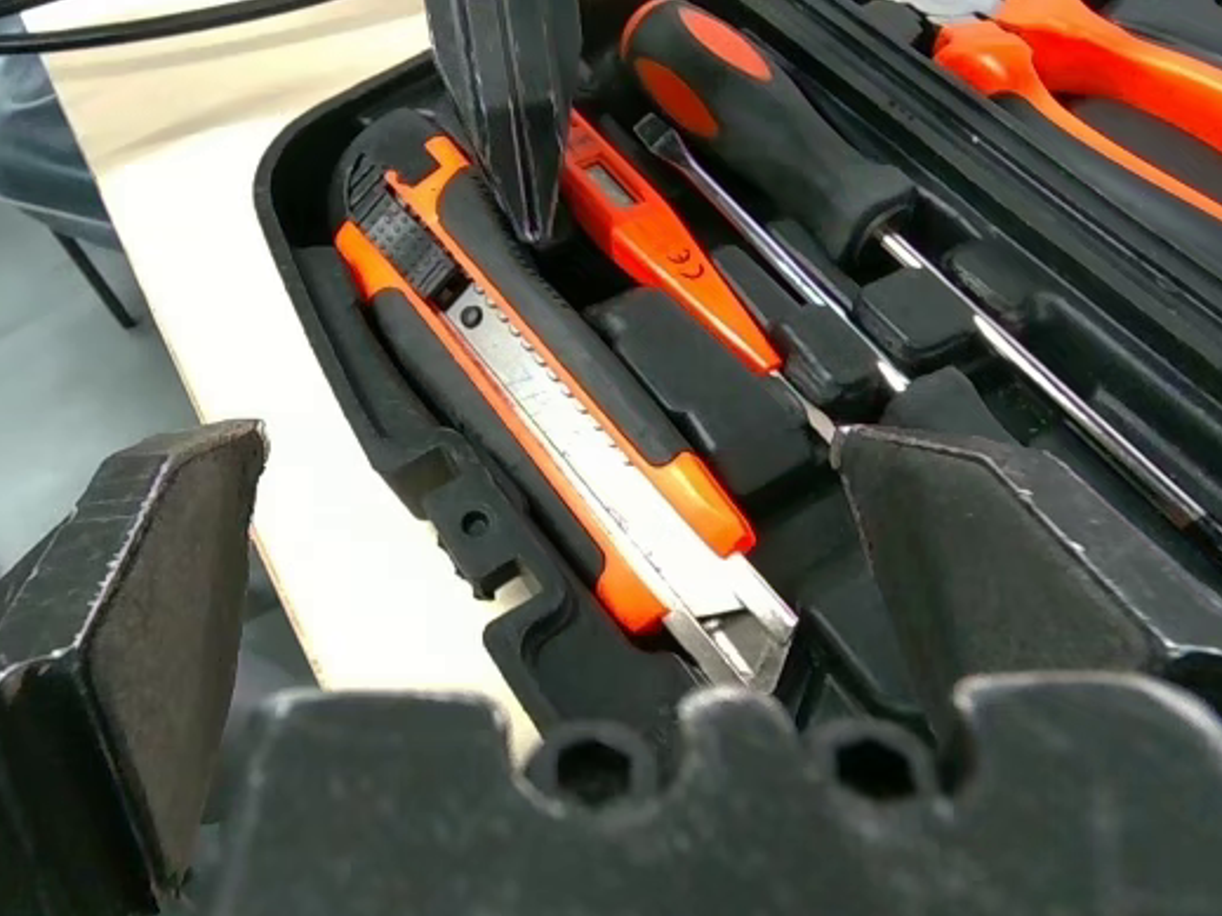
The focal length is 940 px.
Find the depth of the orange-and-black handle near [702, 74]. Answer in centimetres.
Around 22 cm
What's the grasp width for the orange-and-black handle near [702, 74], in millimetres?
Around 24 mm
